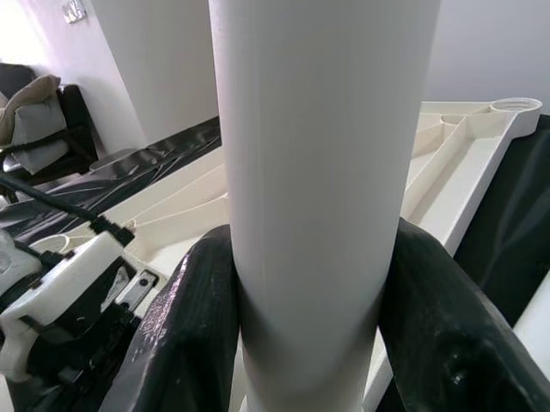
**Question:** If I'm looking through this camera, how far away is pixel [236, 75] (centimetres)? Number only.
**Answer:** 6

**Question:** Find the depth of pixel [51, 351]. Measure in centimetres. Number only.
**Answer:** 18

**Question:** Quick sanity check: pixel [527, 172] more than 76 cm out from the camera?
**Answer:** no

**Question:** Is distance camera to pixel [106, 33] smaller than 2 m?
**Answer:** yes

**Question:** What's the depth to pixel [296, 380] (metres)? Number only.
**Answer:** 0.07

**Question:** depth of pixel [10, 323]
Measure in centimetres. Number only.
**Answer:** 17

